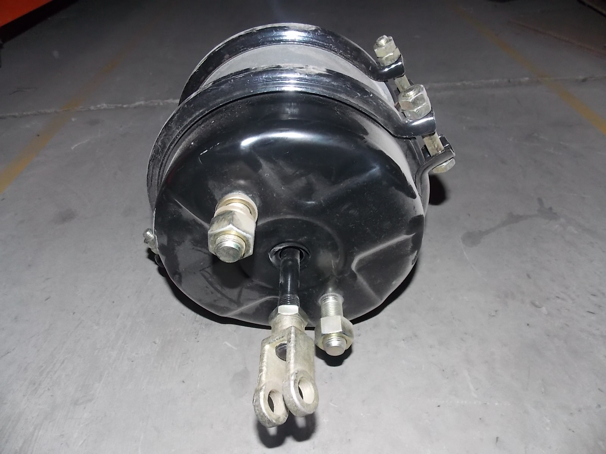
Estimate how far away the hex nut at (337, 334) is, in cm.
29.5
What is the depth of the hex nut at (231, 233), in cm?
22.4
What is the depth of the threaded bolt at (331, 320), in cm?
30.1
